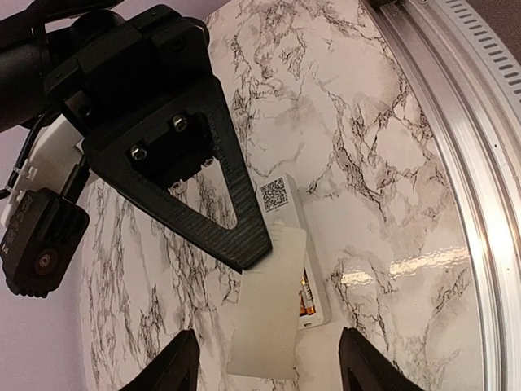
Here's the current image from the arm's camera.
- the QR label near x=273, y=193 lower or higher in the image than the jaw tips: higher
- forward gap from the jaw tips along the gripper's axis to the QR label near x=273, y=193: 18.4 cm
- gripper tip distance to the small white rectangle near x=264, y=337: 0.3 cm
